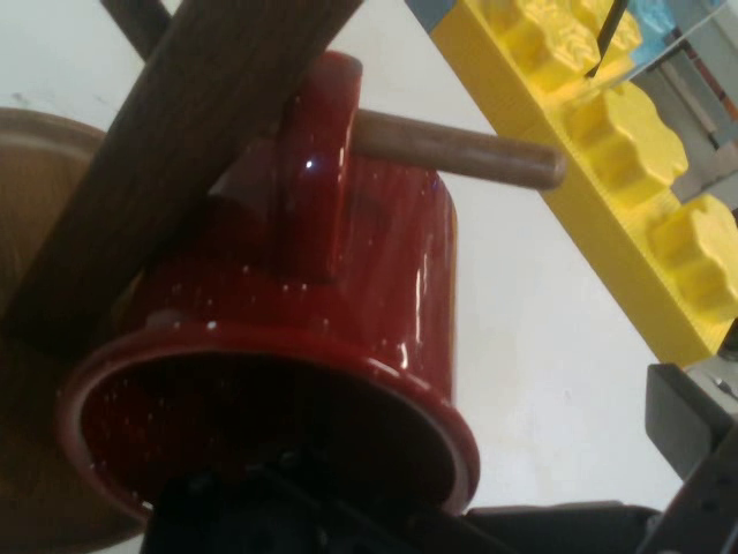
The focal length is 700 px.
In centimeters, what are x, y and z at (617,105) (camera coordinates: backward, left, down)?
(-74.0, -26.1, -18.0)

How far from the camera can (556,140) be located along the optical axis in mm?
735

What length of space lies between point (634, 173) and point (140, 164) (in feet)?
2.173

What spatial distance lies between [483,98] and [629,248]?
0.729 ft

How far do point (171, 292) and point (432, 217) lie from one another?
0.069m

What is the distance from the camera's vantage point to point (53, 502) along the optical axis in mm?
208

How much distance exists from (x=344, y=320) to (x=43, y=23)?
22.5 centimetres

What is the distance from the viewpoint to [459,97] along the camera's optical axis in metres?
0.460

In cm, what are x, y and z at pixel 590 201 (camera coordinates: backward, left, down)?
(-73.6, -23.2, -7.8)

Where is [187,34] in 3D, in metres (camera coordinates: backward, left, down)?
(-0.127, 0.033, -0.044)

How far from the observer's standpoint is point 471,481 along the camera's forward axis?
0.162 m

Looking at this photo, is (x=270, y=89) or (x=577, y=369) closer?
(x=270, y=89)

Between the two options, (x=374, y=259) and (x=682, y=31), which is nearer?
(x=374, y=259)

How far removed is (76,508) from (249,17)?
0.160 m

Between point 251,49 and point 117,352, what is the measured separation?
0.218ft

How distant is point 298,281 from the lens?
0.146m

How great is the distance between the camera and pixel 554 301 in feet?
1.372

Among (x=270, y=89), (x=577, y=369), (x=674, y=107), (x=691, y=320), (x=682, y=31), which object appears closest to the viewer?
(x=270, y=89)

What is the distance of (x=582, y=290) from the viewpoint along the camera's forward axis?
1.454 ft

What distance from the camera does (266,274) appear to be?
0.484 ft

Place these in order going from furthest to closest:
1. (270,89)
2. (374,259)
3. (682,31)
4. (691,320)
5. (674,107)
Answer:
(674,107), (682,31), (691,320), (374,259), (270,89)

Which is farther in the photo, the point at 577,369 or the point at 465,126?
the point at 465,126

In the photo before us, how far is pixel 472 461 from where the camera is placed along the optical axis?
0.514ft
